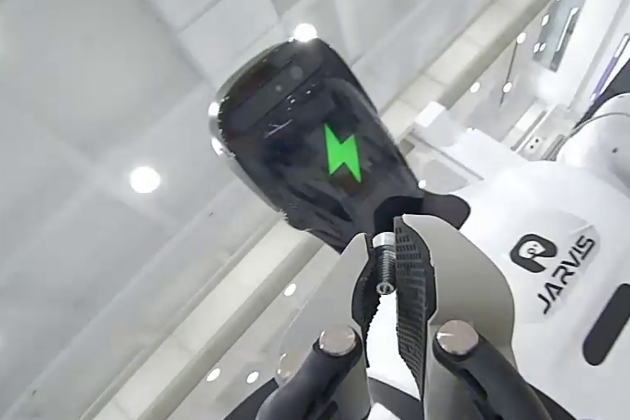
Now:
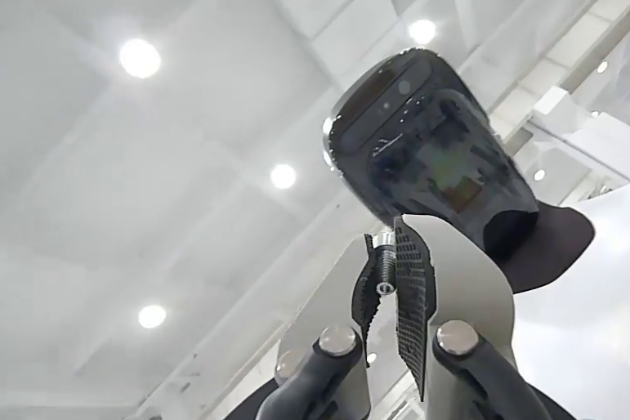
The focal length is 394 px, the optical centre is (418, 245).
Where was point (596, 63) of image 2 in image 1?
[469, 83]
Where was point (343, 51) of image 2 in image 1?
[216, 47]
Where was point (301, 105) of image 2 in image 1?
[162, 101]
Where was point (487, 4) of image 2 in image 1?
[369, 15]
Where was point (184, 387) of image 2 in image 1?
out of view
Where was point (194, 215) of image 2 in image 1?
[24, 225]
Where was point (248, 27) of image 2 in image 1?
[99, 10]
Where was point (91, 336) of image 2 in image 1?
out of view
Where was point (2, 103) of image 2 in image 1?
out of view
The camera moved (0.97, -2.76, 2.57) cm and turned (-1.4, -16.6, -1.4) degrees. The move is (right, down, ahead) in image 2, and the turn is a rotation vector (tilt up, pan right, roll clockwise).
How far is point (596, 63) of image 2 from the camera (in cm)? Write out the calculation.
Same point in image 1: (469, 83)
Lens distortion: too large to triangulate
Depth: about 503.8 cm
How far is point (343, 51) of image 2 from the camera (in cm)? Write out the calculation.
Same point in image 1: (216, 47)
Lens distortion: small
Corrected for the turn = (216, 47) rotated by (1.4, 16.6, 1.4) degrees = (348, 51)
Parallax in x = 348 - 343 = 5 px, too small to triangulate
Depth: about 367.9 cm
